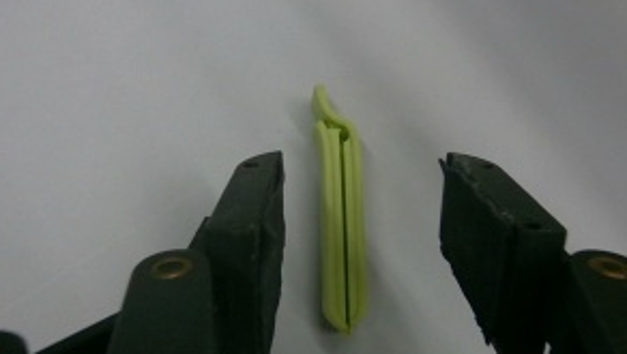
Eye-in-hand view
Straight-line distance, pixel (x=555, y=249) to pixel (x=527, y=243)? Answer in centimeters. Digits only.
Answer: 0.5
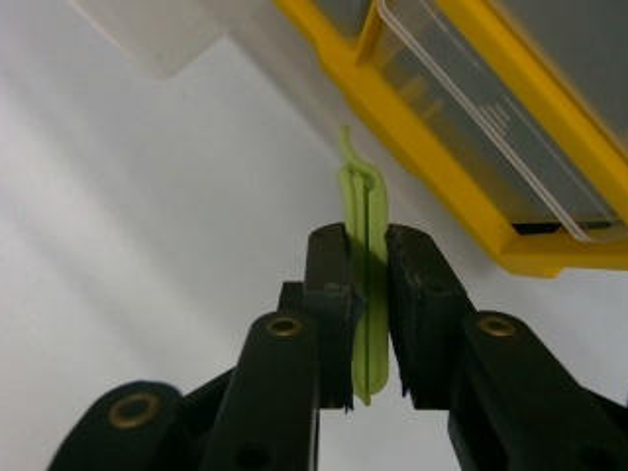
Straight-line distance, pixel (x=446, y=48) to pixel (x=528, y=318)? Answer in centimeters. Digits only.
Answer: 16.5
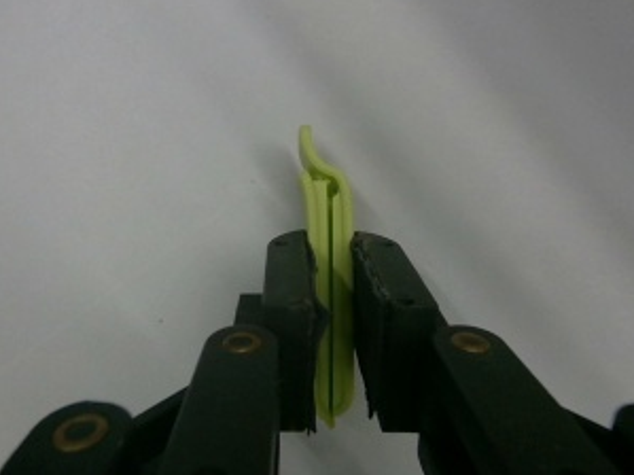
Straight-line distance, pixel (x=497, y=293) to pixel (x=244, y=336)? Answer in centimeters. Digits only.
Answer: 7.7
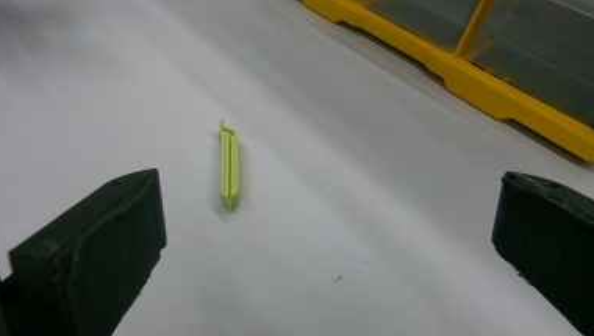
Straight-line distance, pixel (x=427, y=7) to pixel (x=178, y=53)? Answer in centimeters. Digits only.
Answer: 22.0
